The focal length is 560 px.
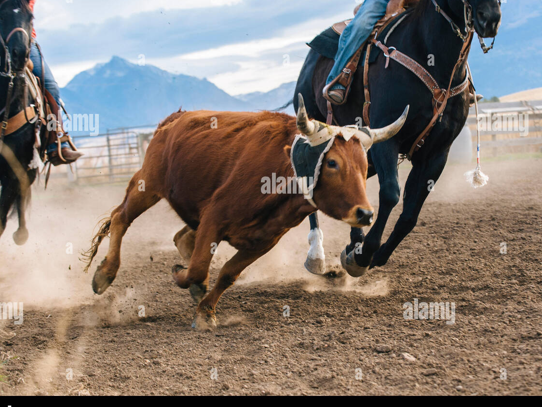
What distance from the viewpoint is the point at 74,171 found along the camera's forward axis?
18.3m

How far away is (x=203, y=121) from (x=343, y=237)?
10.7ft

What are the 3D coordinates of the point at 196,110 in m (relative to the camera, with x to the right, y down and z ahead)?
(-0.67, -0.83, 5.01)

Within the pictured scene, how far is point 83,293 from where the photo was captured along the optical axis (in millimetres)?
5457

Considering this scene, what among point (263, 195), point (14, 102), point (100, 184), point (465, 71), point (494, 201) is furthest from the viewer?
point (100, 184)

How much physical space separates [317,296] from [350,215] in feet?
5.75

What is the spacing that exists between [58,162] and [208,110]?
245 centimetres

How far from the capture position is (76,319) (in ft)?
14.9

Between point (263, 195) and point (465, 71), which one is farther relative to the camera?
point (465, 71)

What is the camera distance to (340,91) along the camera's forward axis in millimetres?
4764

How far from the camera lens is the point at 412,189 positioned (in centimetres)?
467

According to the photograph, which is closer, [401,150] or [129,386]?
[129,386]

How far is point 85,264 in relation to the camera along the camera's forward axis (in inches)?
263

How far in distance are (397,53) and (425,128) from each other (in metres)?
0.64

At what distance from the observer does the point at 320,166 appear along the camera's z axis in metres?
3.36

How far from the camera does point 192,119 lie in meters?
4.65

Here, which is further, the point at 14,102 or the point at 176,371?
the point at 14,102

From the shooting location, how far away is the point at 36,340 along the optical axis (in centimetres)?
405

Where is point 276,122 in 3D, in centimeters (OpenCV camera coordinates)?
(4, -59, 411)

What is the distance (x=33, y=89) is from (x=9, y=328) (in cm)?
284

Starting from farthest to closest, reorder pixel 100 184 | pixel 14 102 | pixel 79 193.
pixel 100 184
pixel 79 193
pixel 14 102

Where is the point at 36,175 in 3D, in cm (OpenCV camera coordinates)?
(-284, -34, 683)

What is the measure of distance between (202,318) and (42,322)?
55.6 inches
